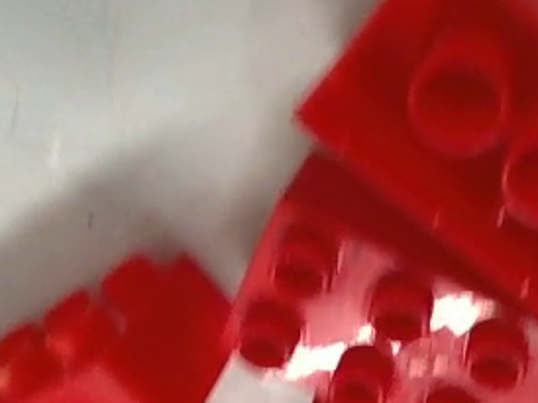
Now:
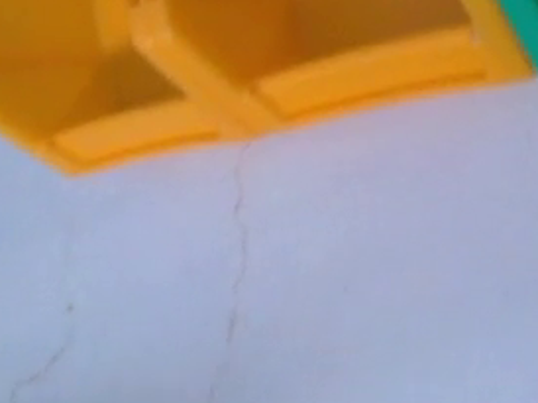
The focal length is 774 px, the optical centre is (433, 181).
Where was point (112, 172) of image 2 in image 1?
out of view
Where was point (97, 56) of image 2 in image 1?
out of view
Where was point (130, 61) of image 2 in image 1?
out of view
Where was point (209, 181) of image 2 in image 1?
out of view
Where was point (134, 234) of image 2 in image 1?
out of view
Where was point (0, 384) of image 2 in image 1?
out of view
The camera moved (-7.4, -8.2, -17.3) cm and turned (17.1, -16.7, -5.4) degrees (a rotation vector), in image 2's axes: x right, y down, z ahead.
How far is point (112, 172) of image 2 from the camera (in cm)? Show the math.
In image 1: out of view, so can't triangulate
Depth ≈ 40.0 cm
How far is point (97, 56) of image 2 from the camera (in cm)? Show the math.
In image 1: out of view, so can't triangulate
Depth ≈ 38.2 cm
